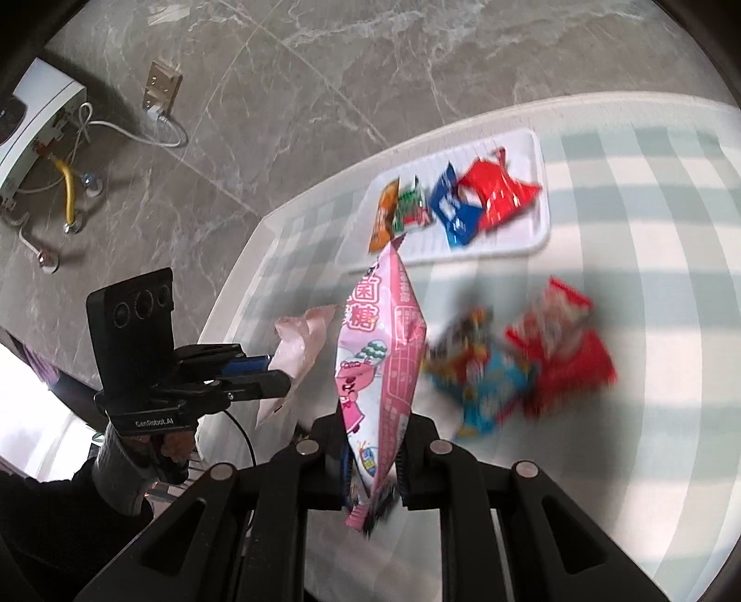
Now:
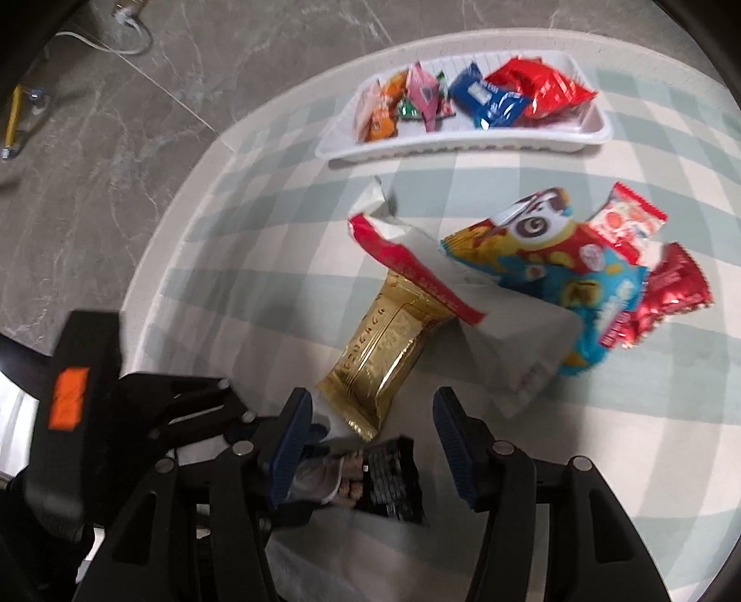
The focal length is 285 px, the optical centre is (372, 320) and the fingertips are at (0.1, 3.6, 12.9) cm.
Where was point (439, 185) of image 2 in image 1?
[418, 295]
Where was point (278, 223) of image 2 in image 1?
[313, 318]
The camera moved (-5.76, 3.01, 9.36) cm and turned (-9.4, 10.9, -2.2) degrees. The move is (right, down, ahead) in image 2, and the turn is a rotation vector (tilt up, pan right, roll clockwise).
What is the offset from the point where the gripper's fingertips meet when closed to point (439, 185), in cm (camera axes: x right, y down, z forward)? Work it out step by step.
In image 1: (418, 295)
Lens distortion: too large to triangulate
Estimated depth: about 19.8 cm
Right of the camera: about 5.2 cm
Down from the camera: about -10.4 cm
Offset = (right, down, depth) - fingertips = (5.2, -10.4, 19.8) - (0.1, 3.6, 12.9) = (5.1, -14.0, 6.9) cm
Between the fingers? no
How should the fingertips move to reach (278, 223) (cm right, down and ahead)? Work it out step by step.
In image 1: (313, 318)
Lens distortion: too large to triangulate
Estimated depth: about 28.4 cm
Right of the camera: about -10.1 cm
Down from the camera: about -10.4 cm
Offset = (right, down, depth) - fingertips = (-10.1, -10.4, 28.4) - (0.1, 3.6, 12.9) = (-10.2, -14.0, 15.5) cm
Between the fingers? no
